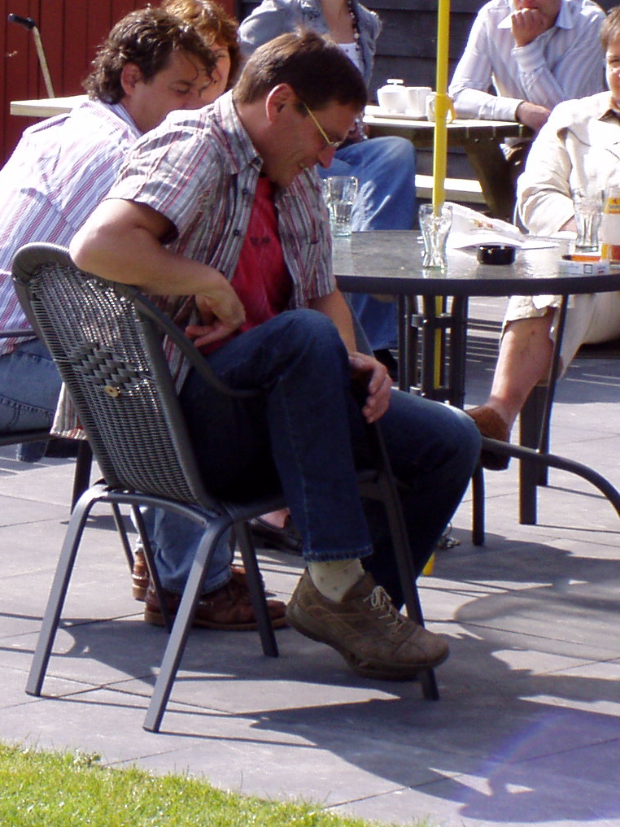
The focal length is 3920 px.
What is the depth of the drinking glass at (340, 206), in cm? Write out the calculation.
Edge pixels: (340, 175), (340, 237)
Actual size ≈ 14.4 cm
Apparent size = 237 - 175 = 62 px
Distance = focal length * actual size / apparent size = 3920 * 14.4 / 62 = 910.5 cm
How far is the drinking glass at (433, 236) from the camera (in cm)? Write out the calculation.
Edge pixels: (431, 204), (431, 267)
Actual size ≈ 13.4 cm
Apparent size = 267 - 204 = 63 px
Distance = focal length * actual size / apparent size = 3920 * 13.4 / 63 = 833.8 cm
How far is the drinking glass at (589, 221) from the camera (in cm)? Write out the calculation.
Edge pixels: (588, 190), (588, 251)
Actual size ≈ 13.5 cm
Apparent size = 251 - 190 = 61 px
Distance = focal length * actual size / apparent size = 3920 * 13.5 / 61 = 867.5 cm
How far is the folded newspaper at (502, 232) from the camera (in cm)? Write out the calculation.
Edge pixels: (447, 242), (558, 242)
Actual size ≈ 25.8 cm
Apparent size = 558 - 447 = 111 px
Distance = focal length * actual size / apparent size = 3920 * 25.8 / 111 = 911.1 cm
